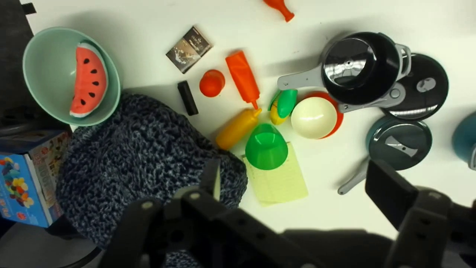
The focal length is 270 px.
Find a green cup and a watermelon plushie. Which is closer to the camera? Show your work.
Green cup: pixel (267, 147), depth ≈ 53.6 cm
Watermelon plushie: pixel (90, 81), depth ≈ 48.5 cm
Comparison: 48.5 < 53.6
Closer: watermelon plushie
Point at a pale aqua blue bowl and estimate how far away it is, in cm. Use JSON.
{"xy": [44, 78], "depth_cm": 48.4}
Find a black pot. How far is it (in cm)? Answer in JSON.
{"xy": [359, 68], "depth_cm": 48.3}
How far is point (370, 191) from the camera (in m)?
0.15
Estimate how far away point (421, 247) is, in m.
0.08
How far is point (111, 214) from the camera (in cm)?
49.6
